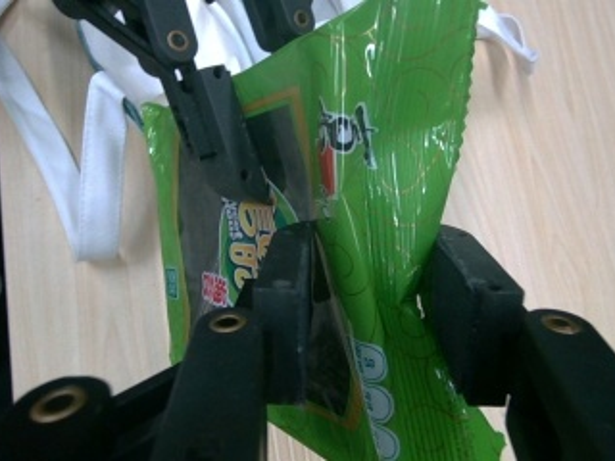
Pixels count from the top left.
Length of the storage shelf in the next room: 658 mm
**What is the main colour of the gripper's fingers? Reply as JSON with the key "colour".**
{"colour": "black"}

**Need the farther of the crumpled packet at (387, 123) and the surface at (204, 304) from the camera.**
The surface at (204, 304).

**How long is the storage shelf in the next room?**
658 mm

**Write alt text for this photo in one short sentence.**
Black robot gripper fingers reach around a shiny snack packet, with white fabric and straps behind it.

**Work out how far the surface at (66, 329) is from the camera's viewpoint.**
30.0 cm.

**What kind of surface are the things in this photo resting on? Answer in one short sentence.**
They are resting on a light surface with a wood grain.

**how far between the crumpled packet at (387, 123) and the surface at (66, 329)**
29.8 cm.

